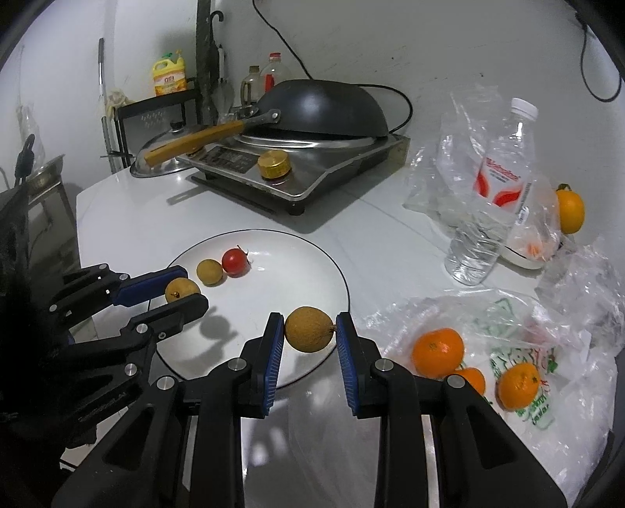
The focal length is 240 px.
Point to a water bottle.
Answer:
[492, 195]

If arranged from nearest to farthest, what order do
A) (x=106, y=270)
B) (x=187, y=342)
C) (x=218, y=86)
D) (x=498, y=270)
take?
(x=106, y=270), (x=187, y=342), (x=498, y=270), (x=218, y=86)

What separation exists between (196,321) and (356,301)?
15.4 cm

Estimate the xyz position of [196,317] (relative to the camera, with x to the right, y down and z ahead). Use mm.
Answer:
(-72, 39, 139)

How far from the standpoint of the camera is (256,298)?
22.3cm

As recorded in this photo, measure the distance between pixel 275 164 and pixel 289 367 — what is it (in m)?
0.21

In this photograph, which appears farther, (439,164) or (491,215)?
(439,164)

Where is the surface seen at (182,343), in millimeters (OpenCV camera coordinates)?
(-108, 75, 176)

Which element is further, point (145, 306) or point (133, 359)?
point (145, 306)

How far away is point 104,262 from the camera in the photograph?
0.25m

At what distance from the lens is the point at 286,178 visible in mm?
280

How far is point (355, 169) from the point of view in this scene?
0.40m

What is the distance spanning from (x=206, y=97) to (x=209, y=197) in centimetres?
76.2

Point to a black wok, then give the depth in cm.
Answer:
[324, 108], 36.4 cm

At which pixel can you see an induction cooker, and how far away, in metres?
(309,168), 0.290 metres

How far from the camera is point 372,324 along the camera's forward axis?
0.639 ft

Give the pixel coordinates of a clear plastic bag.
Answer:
(547,332)

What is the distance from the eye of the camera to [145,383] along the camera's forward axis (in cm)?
8.4

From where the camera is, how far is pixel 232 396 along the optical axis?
63mm

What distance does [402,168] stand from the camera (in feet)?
1.80

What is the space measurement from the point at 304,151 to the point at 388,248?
187mm
